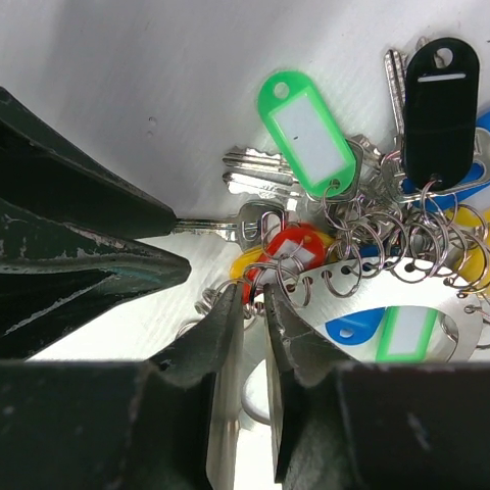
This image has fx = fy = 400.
| true length of the green tag at (x=295, y=114) | 0.049 meters |
| gripper opening for the black tag at (x=440, y=92) | 0.023 meters |
| width of the green tag at (x=295, y=114) in scene | 0.022 meters |
| farther of the green tag at (x=295, y=114) and the blue tag at (x=354, y=329) | the blue tag |
| deeper of the red tag at (x=286, y=242) and the black tag at (x=440, y=92) | the red tag |
| the black tag at (x=440, y=92) real-world length | 0.049 meters |
